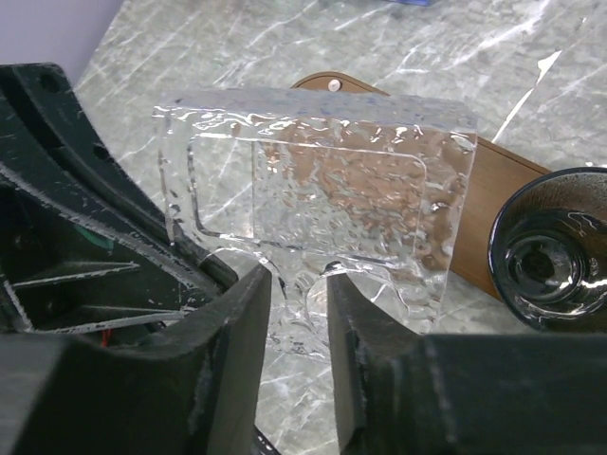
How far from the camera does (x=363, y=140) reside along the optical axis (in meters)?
0.107

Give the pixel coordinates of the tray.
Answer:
[503, 194]

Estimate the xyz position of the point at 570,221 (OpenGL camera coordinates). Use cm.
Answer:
(15.8, 0.3, -22.3)

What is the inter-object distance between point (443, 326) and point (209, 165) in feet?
0.843

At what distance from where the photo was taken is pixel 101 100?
497 mm

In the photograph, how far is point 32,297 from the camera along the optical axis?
0.144m

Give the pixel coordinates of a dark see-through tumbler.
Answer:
(550, 248)

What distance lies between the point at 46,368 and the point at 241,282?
8.7 centimetres

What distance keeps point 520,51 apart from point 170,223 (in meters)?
0.324

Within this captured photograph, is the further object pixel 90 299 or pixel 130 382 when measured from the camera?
pixel 90 299

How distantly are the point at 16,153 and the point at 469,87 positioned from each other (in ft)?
1.071

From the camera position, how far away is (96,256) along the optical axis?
14.4 cm

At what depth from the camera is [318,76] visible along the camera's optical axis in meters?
0.350

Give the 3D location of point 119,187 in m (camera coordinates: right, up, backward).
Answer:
(-0.076, 0.015, -0.148)

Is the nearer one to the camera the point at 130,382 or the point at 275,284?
the point at 130,382

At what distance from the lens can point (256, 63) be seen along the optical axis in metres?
0.411

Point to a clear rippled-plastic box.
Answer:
(322, 181)

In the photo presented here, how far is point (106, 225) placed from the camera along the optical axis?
13.3 cm

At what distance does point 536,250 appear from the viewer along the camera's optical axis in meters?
0.259
